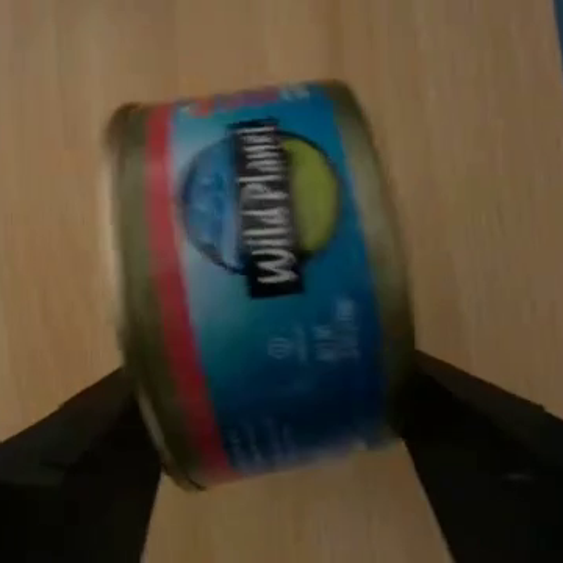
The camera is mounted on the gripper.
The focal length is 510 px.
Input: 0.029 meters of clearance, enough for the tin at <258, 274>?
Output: No.
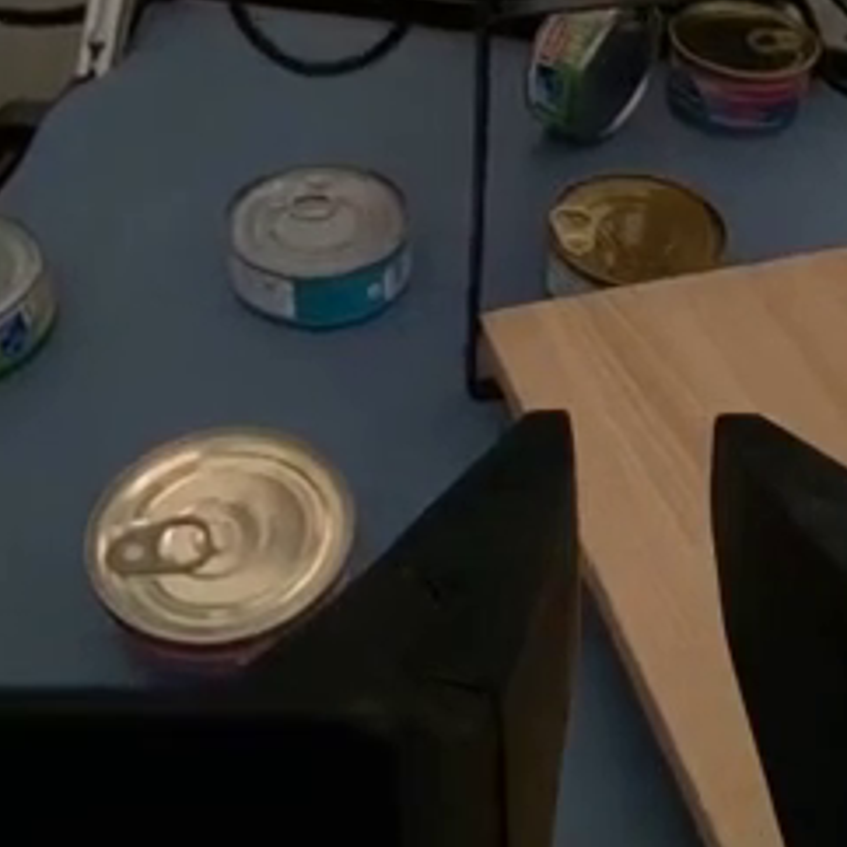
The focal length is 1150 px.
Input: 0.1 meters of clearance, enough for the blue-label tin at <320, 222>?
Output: Yes.
